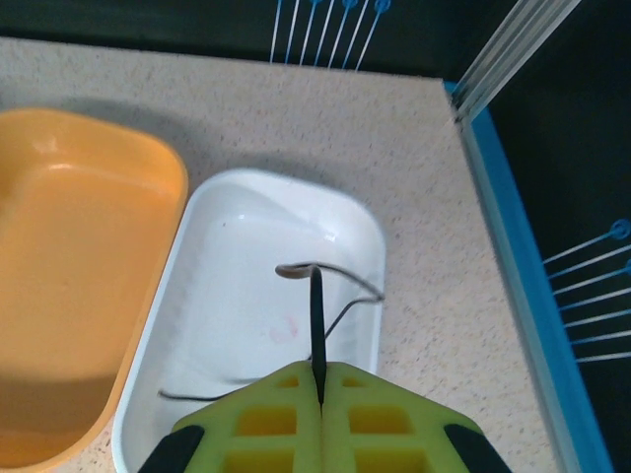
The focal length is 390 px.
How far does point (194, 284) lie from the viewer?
33.2 cm

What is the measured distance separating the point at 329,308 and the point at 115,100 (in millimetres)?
302

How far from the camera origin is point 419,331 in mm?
369

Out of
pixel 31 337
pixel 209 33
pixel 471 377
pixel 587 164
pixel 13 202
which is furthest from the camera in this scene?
pixel 209 33

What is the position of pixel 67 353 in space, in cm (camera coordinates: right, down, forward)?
(-19.1, 8.6, 29.3)

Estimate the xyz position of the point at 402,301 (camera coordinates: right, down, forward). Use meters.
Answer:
(0.084, 0.059, 0.378)

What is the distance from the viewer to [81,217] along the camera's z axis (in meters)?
0.33

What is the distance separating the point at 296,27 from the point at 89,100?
232 millimetres

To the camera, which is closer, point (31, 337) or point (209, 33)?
point (31, 337)

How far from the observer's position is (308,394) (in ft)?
0.24

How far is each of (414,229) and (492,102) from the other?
0.807ft

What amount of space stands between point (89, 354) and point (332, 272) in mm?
211

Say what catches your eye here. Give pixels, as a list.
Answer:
- dark cable (315, 305)

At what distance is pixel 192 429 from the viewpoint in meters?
0.06

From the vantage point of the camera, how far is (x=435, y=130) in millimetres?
478

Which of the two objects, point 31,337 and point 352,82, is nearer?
point 31,337

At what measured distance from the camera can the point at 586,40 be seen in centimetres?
38.8

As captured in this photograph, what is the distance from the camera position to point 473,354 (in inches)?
14.68
